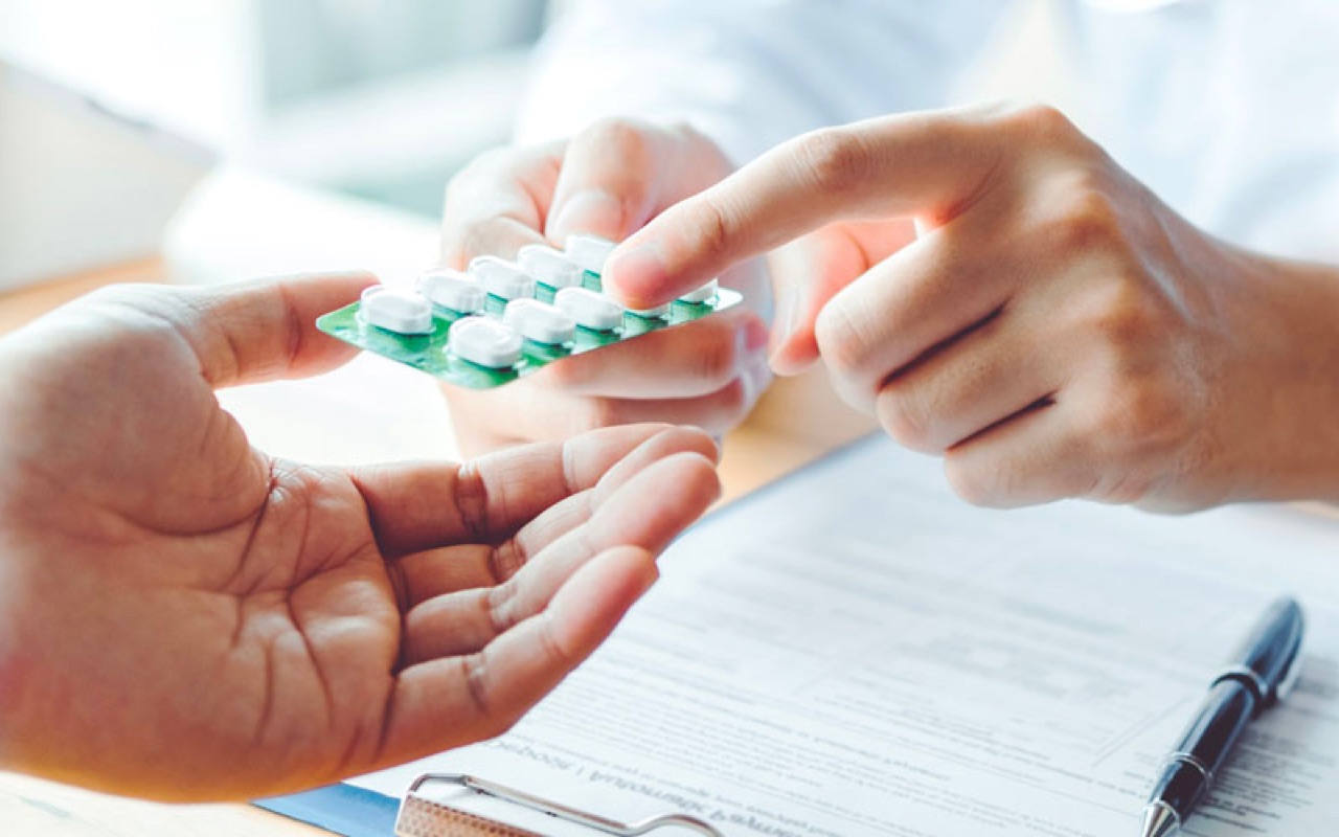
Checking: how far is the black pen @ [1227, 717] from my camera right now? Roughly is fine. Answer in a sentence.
The estimated depth of the black pen @ [1227, 717] from the camera is 61 cm.

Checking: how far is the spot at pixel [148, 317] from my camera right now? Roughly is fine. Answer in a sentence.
The estimated depth of the spot at pixel [148, 317] from the camera is 55 cm.

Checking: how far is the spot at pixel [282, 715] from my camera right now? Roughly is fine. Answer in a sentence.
The estimated depth of the spot at pixel [282, 715] from the camera is 51 cm.

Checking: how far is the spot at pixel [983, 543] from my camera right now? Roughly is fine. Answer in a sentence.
The estimated depth of the spot at pixel [983, 543] from the camera is 74 cm.

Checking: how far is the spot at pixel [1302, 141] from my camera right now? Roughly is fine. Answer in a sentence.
The estimated depth of the spot at pixel [1302, 141] from the camera is 84 cm.

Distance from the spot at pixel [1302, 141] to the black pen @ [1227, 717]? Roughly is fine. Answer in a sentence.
Measured point to point, the black pen @ [1227, 717] and the spot at pixel [1302, 141] are 31 cm apart.

